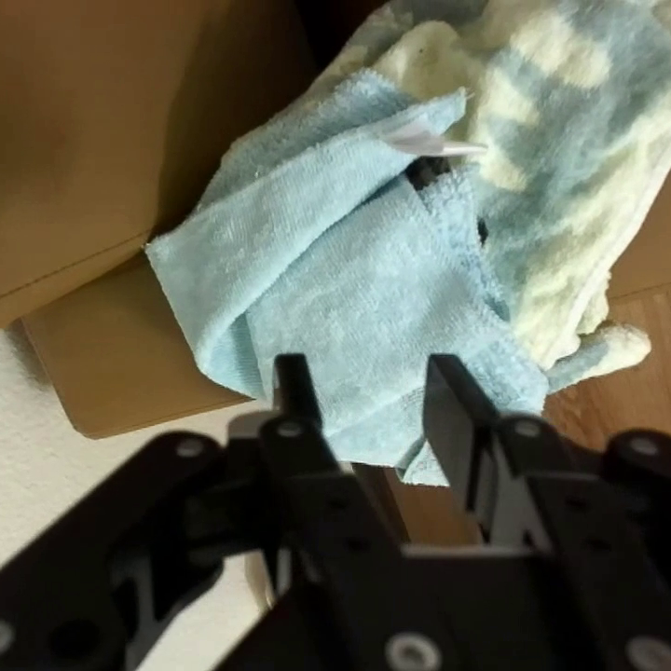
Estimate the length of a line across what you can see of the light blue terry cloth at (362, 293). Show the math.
Physical span ≈ 13.7 cm
Edges: (200, 368), (478, 241)
Apparent span = √((478 − 200)² + (368 − 241)²) = 306 px
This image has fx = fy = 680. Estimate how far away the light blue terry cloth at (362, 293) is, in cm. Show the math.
Distance from the camera = focal length × physical span / apparent span = 680 × 13.7 / 306 = 30.4 cm
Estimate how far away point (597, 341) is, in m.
0.339
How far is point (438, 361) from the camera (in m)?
0.165
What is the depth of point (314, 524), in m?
0.094
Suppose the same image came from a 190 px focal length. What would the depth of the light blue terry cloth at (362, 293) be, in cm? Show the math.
Distance from the camera = focal length × physical span / apparent span = 190 × 13.7 / 306 = 8.5 cm
